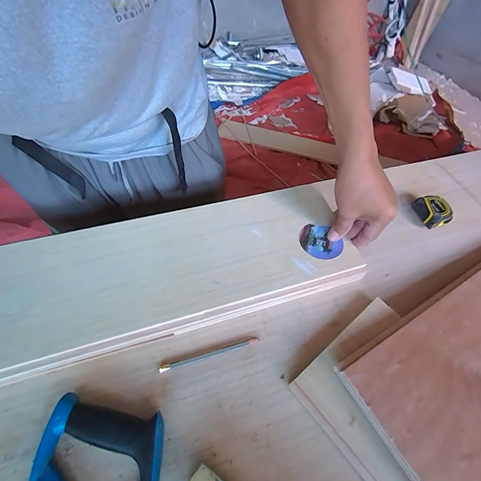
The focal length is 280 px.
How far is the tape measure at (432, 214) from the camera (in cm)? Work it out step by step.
Edges: (423, 196), (443, 225)
Real size across the view ≈ 6.7 cm
Size in the image = √((443 - 423)² + (225 - 196)²) = 35 px
Distance = focal length × real size / size in the image = 280 × 6.7 / 35 = 53.6 cm
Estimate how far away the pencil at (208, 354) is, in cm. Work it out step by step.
Edges: (158, 369), (256, 337)
Real size across the view ≈ 13.8 cm
Size in the image = √((256 - 158)² + (369 - 337)²) = 103 px
Distance = focal length × real size / size in the image = 280 × 13.8 / 103 = 37.5 cm
